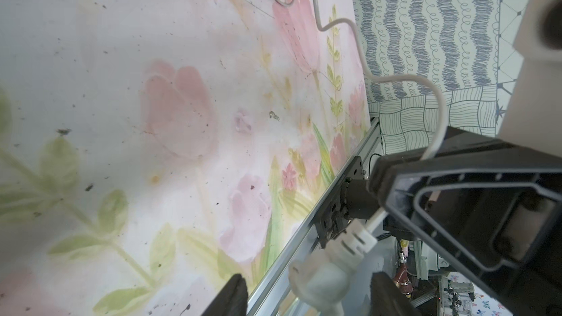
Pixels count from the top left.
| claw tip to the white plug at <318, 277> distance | 0.7 cm. |
